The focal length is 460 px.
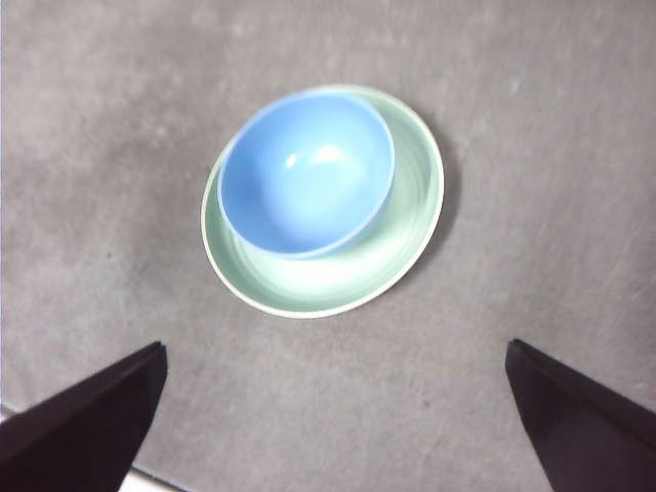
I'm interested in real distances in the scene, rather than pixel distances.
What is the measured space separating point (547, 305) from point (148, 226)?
344mm

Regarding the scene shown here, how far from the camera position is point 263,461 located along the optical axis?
329 millimetres

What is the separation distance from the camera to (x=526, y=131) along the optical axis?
0.357 meters

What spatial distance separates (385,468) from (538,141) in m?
0.260

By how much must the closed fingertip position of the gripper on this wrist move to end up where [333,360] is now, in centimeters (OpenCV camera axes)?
(-0.3, 5.6, 21.6)

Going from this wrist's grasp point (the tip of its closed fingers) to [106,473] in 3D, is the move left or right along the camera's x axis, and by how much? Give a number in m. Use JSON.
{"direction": "left", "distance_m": 0.049}

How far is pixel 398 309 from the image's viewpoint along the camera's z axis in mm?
339

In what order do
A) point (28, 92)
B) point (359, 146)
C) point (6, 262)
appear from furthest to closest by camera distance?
point (28, 92) → point (6, 262) → point (359, 146)

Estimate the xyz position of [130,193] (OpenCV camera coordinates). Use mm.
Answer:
(-201, -50, 453)

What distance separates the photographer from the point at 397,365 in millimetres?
325

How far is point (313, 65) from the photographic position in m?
0.445

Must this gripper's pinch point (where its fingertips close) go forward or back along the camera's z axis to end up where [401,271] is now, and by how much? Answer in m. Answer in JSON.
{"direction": "forward", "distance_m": 0.200}

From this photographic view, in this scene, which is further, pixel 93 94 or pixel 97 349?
pixel 93 94

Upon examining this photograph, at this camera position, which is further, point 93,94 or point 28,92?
point 28,92

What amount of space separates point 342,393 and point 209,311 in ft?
0.433

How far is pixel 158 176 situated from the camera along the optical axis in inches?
17.74

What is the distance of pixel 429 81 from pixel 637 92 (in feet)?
0.509

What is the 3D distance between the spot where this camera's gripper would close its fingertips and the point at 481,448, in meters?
0.216

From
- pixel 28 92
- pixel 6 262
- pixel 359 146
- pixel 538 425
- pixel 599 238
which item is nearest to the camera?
pixel 538 425

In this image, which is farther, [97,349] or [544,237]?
[97,349]

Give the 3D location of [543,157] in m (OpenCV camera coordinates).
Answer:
(0.155, -0.065, 0.346)

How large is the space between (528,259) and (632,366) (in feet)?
0.292

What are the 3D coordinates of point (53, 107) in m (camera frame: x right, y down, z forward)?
(-0.326, -0.159, 0.535)

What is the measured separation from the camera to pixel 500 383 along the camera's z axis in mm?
302

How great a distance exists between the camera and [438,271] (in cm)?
34.0

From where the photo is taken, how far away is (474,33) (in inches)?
15.84

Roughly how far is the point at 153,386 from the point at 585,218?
306mm
